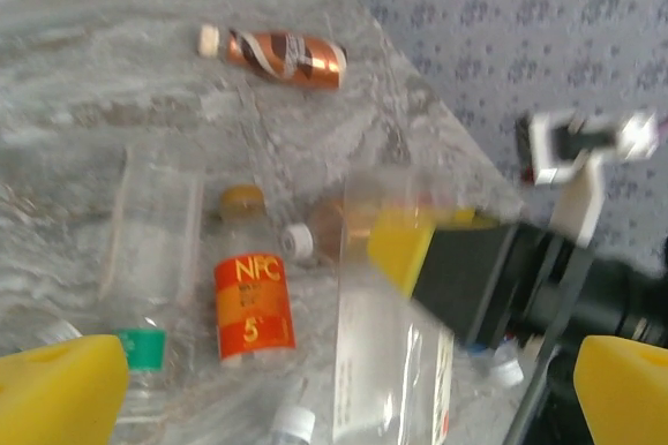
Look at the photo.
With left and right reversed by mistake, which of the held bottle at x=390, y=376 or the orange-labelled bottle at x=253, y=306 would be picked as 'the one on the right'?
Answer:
the orange-labelled bottle
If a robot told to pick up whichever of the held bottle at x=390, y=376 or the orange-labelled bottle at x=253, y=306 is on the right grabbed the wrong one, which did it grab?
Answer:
the orange-labelled bottle
